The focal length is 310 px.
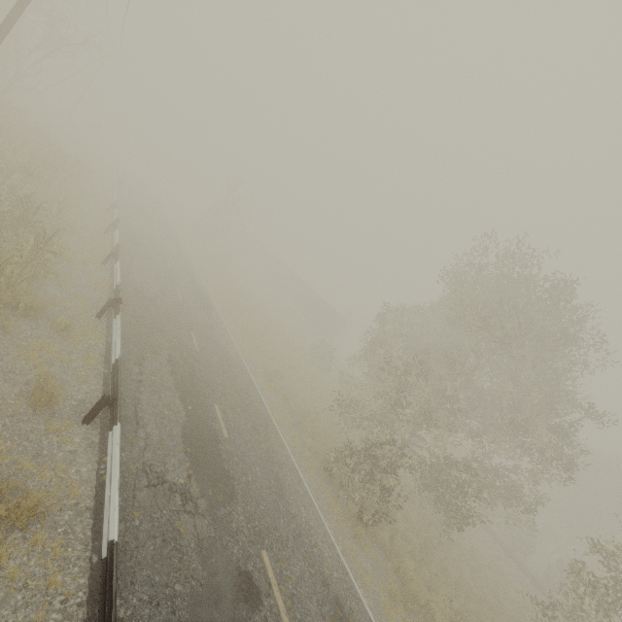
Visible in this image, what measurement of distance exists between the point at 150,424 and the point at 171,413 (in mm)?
951

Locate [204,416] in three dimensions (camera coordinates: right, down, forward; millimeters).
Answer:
(-3545, 3512, 10359)

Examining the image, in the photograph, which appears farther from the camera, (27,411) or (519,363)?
(519,363)

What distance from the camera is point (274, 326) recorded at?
3219cm

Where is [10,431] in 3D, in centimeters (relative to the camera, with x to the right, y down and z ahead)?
(-575, 229, 595)

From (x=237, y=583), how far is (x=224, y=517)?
1414mm

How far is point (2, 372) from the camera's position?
22.3 ft

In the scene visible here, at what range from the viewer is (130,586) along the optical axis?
517 centimetres

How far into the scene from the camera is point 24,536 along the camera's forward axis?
4.86 metres

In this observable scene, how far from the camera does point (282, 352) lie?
25.6 metres

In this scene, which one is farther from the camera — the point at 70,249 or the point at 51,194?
the point at 51,194

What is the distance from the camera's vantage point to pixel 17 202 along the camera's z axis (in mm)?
11211

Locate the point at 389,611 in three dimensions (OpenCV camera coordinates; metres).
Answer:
(2.38, 9.17, 9.48)

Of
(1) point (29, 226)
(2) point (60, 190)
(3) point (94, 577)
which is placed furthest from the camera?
(2) point (60, 190)

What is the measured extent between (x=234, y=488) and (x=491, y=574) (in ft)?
62.5

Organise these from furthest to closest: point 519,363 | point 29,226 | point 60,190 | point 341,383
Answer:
point 341,383 > point 60,190 > point 519,363 > point 29,226

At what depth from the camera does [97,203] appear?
863 inches

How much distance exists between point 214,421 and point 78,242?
11404 mm

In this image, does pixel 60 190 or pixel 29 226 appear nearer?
pixel 29 226

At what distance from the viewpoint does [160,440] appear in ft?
26.8

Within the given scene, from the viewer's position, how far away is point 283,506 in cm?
955
